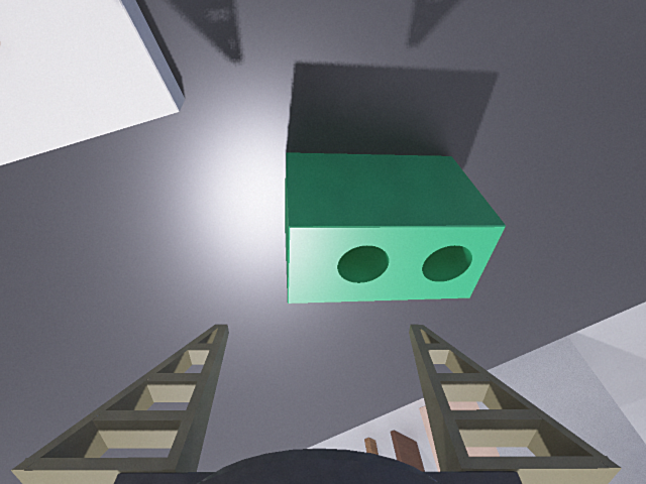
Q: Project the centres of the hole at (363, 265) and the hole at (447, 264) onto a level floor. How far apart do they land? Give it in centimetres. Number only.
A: 3.8
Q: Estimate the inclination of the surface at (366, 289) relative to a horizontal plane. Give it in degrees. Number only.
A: 0
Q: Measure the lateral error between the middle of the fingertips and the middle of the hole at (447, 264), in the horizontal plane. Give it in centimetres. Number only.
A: 6.1
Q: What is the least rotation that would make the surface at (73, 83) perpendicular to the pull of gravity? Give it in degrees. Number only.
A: 0
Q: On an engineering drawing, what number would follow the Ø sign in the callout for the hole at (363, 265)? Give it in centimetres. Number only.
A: 2.3
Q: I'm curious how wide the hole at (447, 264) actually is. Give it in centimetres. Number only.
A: 2.3
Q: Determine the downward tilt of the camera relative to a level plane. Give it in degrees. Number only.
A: 49
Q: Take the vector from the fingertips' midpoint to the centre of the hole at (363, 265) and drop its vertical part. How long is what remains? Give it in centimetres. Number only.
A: 2.2
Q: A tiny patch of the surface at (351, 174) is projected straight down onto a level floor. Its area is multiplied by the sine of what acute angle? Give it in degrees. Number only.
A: 0
